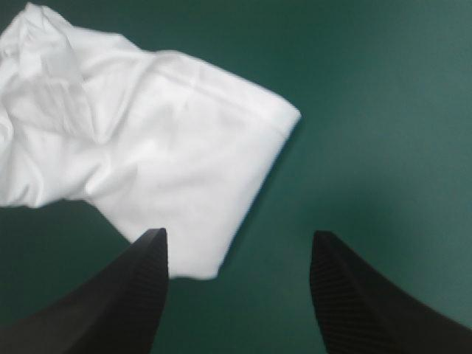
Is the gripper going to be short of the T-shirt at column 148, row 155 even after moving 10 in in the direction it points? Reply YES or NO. NO
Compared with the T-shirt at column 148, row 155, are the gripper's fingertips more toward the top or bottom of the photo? bottom
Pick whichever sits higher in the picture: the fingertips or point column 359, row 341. the fingertips
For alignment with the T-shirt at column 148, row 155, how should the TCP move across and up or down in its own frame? 7 cm to the left, then 3 cm down
